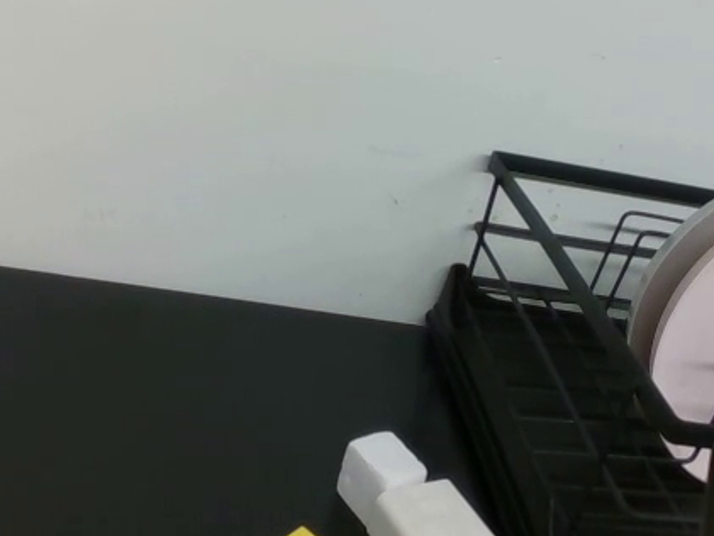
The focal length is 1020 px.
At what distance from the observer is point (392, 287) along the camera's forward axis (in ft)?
2.408

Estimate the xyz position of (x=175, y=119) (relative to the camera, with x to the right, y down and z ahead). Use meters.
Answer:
(-0.114, -0.094, 0.649)

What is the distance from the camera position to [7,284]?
653 millimetres

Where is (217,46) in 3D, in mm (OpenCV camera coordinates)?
(-85, -136, 629)

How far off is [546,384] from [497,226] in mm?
120

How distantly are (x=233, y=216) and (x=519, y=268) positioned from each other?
21.4 centimetres

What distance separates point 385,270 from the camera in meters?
0.727

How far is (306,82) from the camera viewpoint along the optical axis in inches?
25.52

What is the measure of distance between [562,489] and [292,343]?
0.197 m

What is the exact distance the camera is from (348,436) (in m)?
0.592

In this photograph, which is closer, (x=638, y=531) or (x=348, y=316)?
(x=638, y=531)

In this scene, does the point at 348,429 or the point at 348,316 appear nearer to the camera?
the point at 348,429

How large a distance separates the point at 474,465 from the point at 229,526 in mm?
158

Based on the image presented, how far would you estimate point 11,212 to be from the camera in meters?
0.665

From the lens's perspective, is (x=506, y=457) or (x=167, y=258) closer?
(x=506, y=457)

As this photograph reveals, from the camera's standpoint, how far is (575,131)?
693 mm

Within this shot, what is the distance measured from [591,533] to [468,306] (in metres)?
0.202

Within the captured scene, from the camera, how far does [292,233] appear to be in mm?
700

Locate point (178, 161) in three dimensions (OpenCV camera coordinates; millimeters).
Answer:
(-115, -69, 664)

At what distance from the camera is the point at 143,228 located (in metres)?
0.683

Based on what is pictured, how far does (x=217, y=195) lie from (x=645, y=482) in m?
0.323
